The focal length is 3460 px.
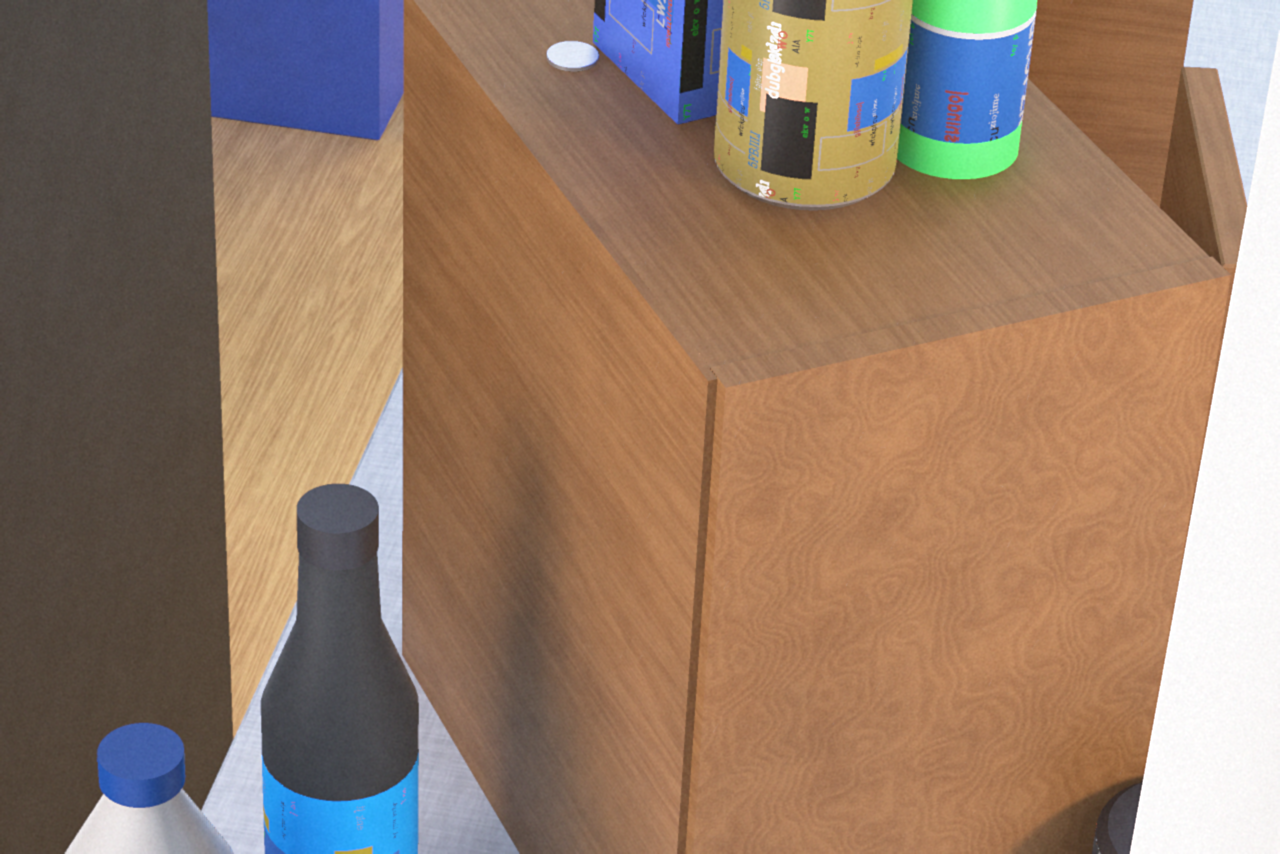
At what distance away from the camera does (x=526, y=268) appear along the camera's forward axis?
1.289 meters

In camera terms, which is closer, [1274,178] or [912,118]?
[1274,178]

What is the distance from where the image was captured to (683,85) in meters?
1.267

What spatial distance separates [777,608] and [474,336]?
0.214m

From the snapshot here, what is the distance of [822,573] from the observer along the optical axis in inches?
47.63

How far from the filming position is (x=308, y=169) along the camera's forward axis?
3.600 metres

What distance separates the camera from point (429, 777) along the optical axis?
148.7cm

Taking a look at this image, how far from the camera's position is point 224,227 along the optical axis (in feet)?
11.496

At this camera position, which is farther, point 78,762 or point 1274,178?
point 78,762

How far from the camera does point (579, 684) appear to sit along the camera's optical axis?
4.371 ft

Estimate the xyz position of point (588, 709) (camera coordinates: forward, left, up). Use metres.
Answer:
(1.329, 0.020, -0.109)

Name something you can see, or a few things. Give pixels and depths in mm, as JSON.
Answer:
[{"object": "bottle", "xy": [339, 698], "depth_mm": 1282}]

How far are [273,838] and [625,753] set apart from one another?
144 mm

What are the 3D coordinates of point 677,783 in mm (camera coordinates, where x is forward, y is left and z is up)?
(1254, -14, -129)

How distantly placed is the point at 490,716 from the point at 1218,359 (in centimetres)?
37.1

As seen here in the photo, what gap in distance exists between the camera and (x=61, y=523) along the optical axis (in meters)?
2.179

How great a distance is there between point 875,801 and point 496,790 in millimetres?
228

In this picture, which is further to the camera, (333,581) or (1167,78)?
(1167,78)
